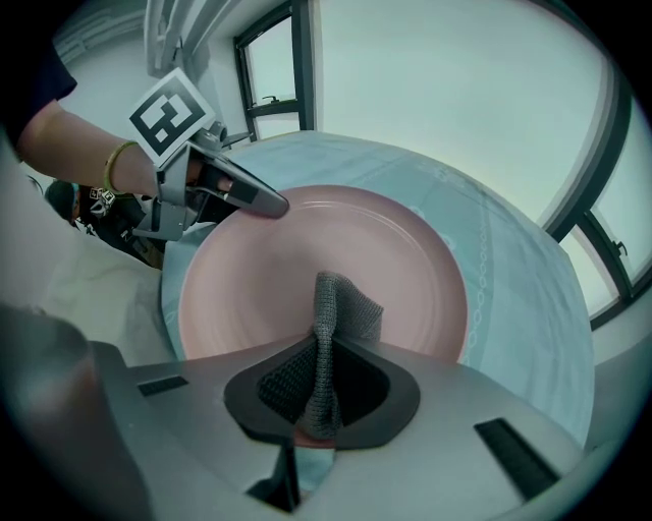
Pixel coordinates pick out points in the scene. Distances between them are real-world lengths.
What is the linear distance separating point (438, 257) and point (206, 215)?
29.2 cm

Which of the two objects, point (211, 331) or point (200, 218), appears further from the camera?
point (200, 218)

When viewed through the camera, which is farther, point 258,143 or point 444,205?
point 258,143

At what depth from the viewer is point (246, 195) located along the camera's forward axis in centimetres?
15.0

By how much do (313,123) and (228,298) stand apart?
1336 mm

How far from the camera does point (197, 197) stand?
15.3 centimetres

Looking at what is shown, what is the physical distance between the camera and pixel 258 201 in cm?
16.3

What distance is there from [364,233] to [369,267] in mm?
48

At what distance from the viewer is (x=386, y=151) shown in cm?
44.8

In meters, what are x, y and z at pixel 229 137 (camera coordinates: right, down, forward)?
(-0.916, -1.173, 1.117)

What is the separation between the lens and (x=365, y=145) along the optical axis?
0.487 metres

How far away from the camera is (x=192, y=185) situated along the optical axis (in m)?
0.122

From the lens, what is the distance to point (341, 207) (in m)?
0.204

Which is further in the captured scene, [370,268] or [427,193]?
[427,193]

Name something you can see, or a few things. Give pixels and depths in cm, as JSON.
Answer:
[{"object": "grey knitted cloth", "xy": [341, 311], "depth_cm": 11.3}]

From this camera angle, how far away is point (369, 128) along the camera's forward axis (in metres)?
0.778

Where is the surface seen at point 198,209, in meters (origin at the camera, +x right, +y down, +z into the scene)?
(-0.155, -0.061, 0.152)
